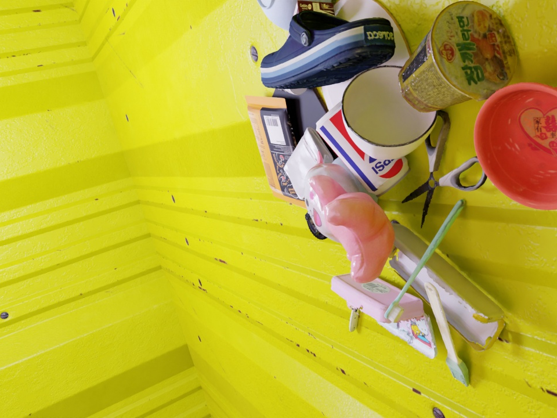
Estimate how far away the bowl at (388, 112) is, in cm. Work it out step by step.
Edge pixels: (355, 77), (413, 151)
True span ≈ 11.7 cm
Span in the image = √((413 - 355)² + (151 - 77)²) = 94 px
Focal length ≈ 530 px
Depth = focal length · true span / span in the image = 530 · 11.7 / 94 = 66.0 cm
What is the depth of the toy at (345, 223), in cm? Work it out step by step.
Edge pixels: (312, 168), (383, 266)
True span ≈ 16.9 cm
Span in the image = √((383 - 312)² + (266 - 168)²) = 121 px
Depth = focal length · true span / span in the image = 530 · 16.9 / 121 = 74.0 cm
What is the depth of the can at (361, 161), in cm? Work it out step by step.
Edge pixels: (330, 110), (395, 184)
True span ≈ 13.6 cm
Span in the image = √((395 - 330)² + (184 - 110)²) = 98 px
Depth = focal length · true span / span in the image = 530 · 13.6 / 98 = 73.6 cm
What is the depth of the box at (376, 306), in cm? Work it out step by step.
Edge pixels: (331, 278), (435, 340)
True span ≈ 19.1 cm
Span in the image = √((435 - 331)² + (340 - 278)²) = 121 px
Depth = focal length · true span / span in the image = 530 · 19.1 / 121 = 83.7 cm
